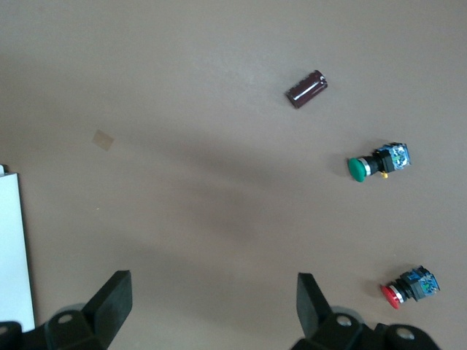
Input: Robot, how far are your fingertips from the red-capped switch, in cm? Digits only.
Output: 42.8
